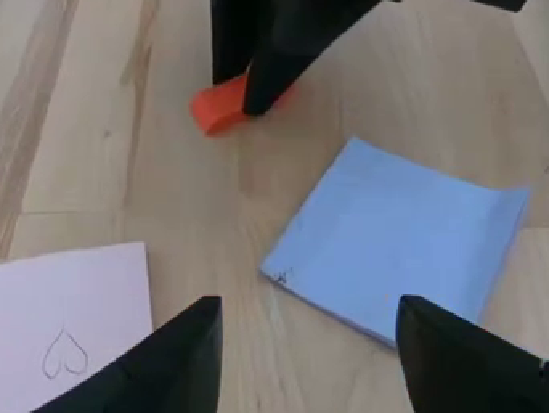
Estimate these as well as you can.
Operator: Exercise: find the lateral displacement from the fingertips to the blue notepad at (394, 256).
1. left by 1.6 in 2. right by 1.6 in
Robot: 2. right by 1.6 in
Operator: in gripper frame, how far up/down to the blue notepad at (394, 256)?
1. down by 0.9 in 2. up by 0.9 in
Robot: 1. down by 0.9 in
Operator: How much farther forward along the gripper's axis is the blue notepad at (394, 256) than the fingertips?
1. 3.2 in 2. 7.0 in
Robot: 1. 3.2 in
